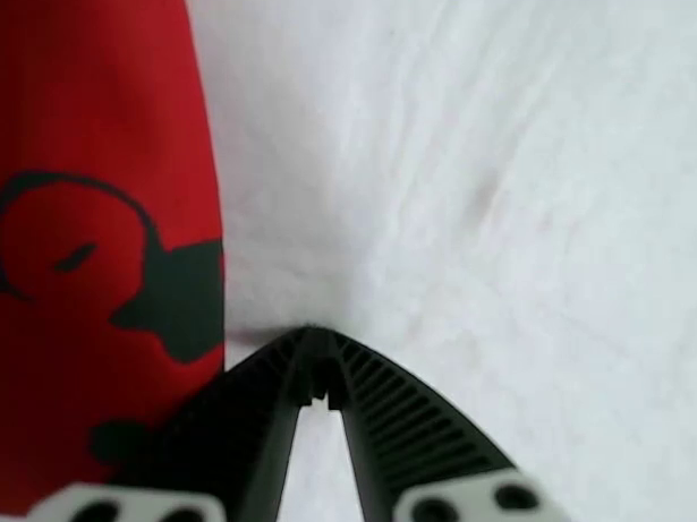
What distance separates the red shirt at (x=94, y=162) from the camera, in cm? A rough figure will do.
10
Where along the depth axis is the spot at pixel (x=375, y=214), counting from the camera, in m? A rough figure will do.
0.13
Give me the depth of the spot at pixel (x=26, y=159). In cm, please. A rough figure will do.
9
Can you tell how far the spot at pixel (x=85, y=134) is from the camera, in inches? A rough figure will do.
4
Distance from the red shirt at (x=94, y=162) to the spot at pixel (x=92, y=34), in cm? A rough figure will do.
2
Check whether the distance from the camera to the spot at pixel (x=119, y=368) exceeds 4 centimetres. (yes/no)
Yes.
